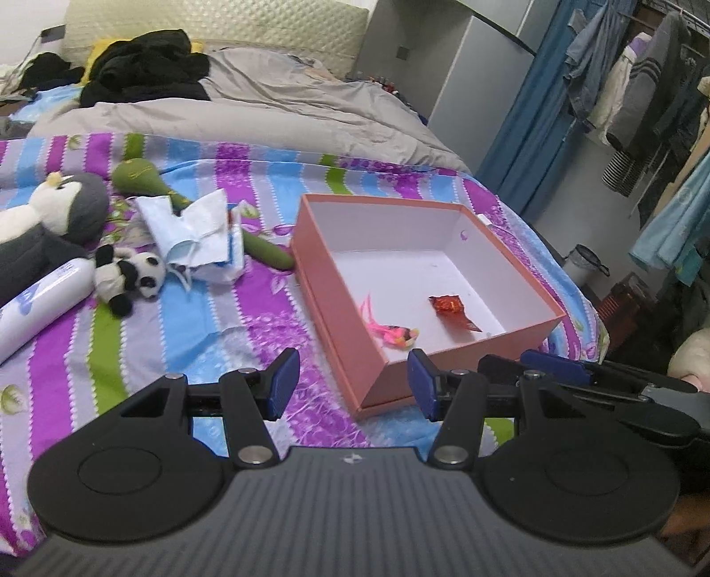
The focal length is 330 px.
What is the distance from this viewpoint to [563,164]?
201.3cm

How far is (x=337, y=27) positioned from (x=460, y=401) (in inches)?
87.74

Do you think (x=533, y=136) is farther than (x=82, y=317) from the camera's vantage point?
Yes

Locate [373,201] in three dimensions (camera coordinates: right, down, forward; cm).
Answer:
(3.2, -13.3, 55.9)

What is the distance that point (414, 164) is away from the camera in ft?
3.137

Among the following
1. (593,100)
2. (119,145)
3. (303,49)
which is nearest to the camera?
(119,145)

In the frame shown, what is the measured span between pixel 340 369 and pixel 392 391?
7.4cm

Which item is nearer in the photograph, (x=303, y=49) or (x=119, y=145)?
(x=119, y=145)

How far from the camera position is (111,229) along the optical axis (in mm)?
457

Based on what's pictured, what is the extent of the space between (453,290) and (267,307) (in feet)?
1.158

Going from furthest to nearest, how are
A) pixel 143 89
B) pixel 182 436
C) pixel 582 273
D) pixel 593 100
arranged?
1. pixel 582 273
2. pixel 593 100
3. pixel 143 89
4. pixel 182 436

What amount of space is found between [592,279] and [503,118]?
4.593 feet

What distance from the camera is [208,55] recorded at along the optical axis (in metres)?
0.950

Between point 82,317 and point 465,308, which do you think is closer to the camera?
point 82,317

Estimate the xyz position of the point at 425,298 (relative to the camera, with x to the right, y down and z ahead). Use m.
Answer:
(0.126, 0.033, 0.583)

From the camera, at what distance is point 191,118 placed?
66.5cm

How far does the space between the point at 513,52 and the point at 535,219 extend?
4.319 ft

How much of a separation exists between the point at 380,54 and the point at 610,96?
1.517 m

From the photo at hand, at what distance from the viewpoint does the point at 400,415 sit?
38.8 centimetres

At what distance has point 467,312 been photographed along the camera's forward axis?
1.916 ft

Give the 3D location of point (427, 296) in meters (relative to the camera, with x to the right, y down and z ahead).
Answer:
(0.132, 0.030, 0.588)

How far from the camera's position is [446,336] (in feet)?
1.730

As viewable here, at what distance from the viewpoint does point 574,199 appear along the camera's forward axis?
203.3cm
